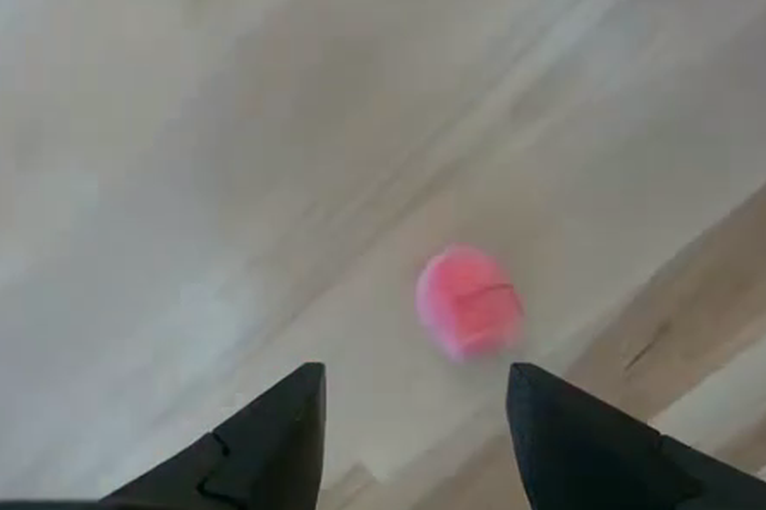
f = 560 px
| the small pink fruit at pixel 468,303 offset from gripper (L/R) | 2 centimeters right |
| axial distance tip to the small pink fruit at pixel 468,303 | 8 centimeters |
